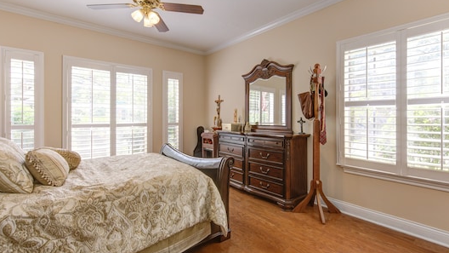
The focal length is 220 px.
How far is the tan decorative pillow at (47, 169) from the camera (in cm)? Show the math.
Opposite edges: (26, 167), (69, 167)
Real span ≈ 32.7 cm
Span in pixels = 69 - 26 = 43 px
Distance = focal length * real span / span in pixels = 220 * 32.7 / 43 = 167.3 cm
